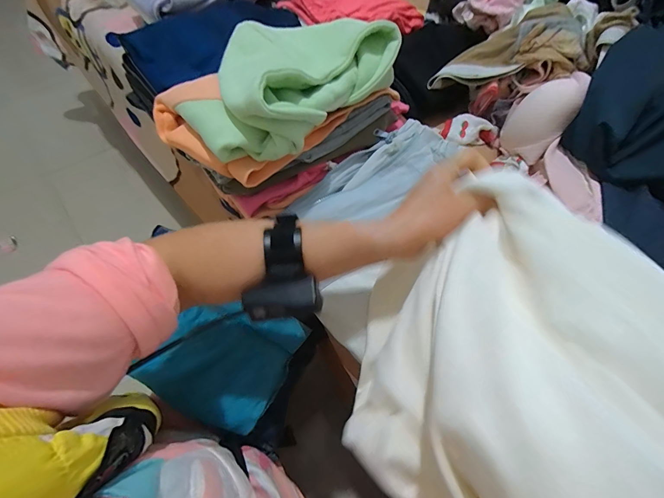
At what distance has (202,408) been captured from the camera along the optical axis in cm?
43.0

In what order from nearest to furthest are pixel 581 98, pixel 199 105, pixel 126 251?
pixel 126 251
pixel 199 105
pixel 581 98

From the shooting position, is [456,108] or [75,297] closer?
[75,297]

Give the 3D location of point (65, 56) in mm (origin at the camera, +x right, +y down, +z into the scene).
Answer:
(-849, -611, 1056)

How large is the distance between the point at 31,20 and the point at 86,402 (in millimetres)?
1341

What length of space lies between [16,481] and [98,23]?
1.012 m

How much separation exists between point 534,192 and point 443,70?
421mm

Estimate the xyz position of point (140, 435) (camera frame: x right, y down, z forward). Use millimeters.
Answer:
(-136, 133, 237)

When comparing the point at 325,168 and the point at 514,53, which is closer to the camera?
the point at 325,168

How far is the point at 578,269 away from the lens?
223 mm

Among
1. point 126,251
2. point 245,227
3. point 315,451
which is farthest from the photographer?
point 315,451

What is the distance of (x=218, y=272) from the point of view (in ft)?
0.999

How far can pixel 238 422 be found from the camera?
426 millimetres

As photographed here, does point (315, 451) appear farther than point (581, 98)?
Yes

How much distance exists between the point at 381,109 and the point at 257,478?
52.3 cm

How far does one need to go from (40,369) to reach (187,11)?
71.4 cm

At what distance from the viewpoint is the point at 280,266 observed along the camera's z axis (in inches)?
12.47

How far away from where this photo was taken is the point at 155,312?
26.9cm

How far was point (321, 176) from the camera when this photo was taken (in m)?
0.501

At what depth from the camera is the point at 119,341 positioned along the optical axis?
24.7 centimetres

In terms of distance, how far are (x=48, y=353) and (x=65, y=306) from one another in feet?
0.113

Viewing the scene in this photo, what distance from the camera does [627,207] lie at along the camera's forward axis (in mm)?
416

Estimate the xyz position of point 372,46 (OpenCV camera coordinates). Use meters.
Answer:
(0.055, -0.280, 0.462)
